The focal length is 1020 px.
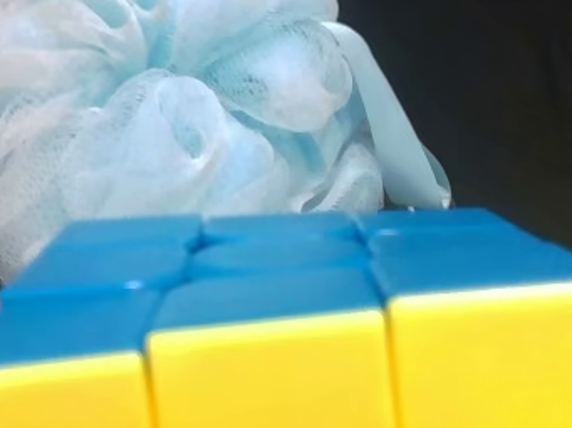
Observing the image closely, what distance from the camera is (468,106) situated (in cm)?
41.0

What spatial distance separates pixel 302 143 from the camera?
288 millimetres

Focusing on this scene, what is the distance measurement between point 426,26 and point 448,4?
0.60 inches

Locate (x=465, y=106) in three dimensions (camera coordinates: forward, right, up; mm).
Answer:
(409, 71, 43)

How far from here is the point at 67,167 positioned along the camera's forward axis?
0.266m

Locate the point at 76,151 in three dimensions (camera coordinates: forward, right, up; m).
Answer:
(0.266, -0.055, 0.016)

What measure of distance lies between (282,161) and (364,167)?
0.108 feet

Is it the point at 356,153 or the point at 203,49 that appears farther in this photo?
the point at 356,153

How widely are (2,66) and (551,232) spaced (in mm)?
226

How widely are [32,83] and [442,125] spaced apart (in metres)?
0.188

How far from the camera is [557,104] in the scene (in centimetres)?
42.0

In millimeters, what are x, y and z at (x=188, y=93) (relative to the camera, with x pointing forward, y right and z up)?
(271, -26, 32)

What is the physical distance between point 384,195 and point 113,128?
0.094m

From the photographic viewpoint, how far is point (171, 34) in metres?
0.275

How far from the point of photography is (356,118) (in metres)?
0.303

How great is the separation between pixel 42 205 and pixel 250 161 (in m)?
0.056

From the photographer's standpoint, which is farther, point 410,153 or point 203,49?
point 410,153

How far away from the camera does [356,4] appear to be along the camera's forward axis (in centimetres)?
41.3

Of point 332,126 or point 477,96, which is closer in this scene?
point 332,126

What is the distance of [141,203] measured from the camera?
0.263 metres

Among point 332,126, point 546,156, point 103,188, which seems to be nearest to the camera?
point 103,188

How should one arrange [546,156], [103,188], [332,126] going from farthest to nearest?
[546,156] → [332,126] → [103,188]

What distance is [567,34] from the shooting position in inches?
17.06
